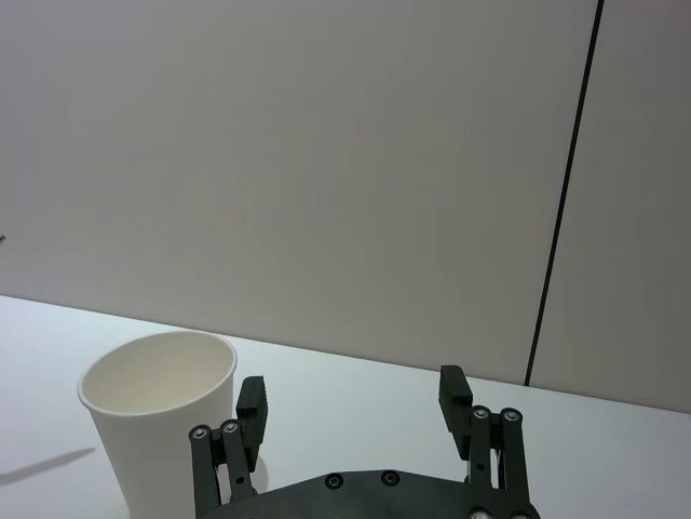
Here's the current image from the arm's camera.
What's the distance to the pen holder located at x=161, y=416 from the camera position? 22.1 centimeters, roughly.
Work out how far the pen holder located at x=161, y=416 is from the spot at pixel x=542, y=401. I get 33.4 centimeters.
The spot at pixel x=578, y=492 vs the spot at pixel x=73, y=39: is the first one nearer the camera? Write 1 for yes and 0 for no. 1
